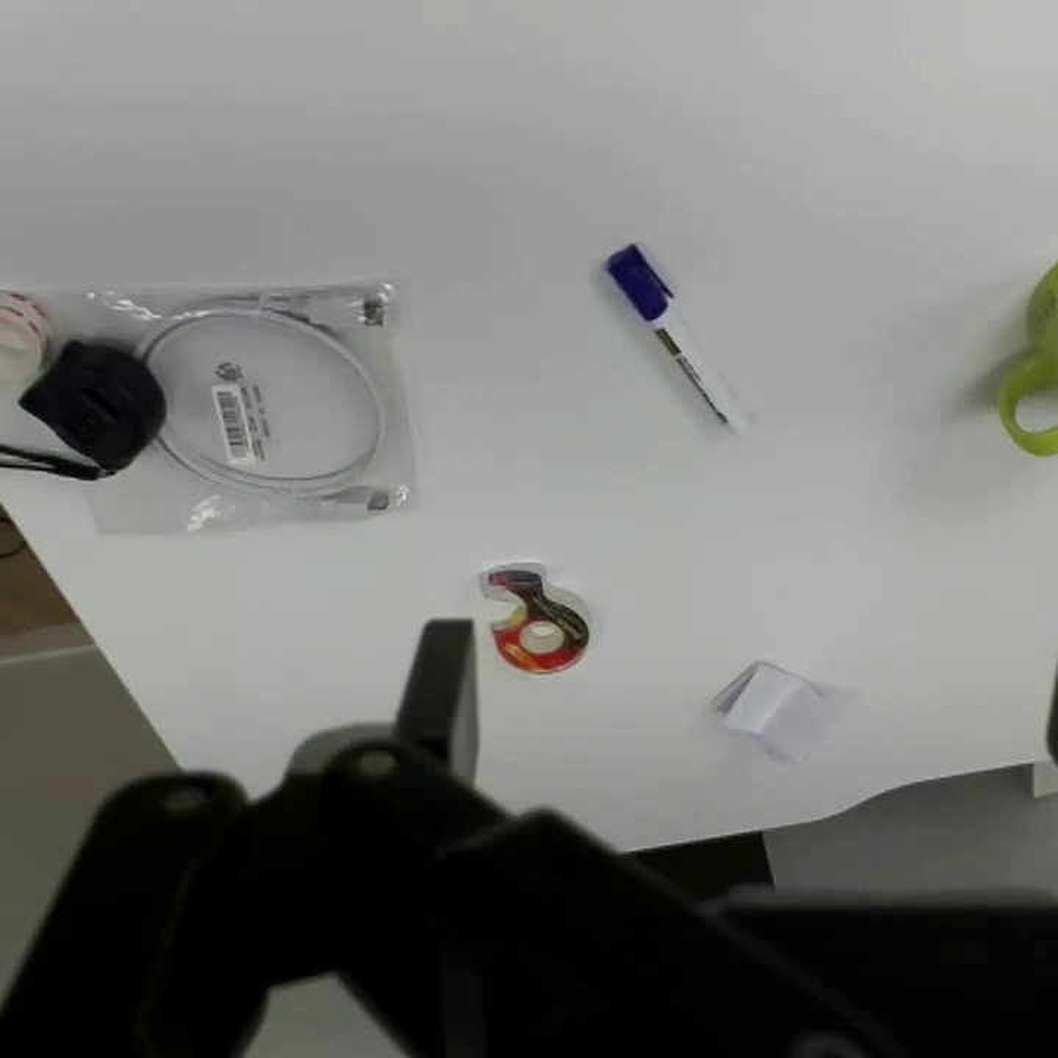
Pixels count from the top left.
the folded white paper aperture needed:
5.6 cm
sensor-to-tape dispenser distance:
71.5 cm
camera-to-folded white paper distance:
79.4 cm
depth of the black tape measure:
55.9 cm
